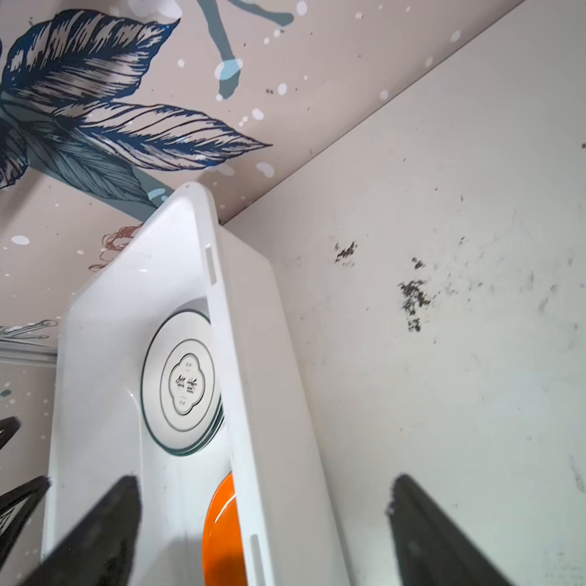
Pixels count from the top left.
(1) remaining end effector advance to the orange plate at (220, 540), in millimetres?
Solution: 159 millimetres
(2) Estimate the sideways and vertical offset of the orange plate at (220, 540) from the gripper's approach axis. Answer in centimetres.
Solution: Left 4.6 centimetres, down 30.0 centimetres
